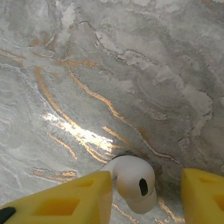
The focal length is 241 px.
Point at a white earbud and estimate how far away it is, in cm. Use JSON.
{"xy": [134, 183], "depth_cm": 8.4}
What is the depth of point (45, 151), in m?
0.110
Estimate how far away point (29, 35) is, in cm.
10.2
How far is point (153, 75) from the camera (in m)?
0.090
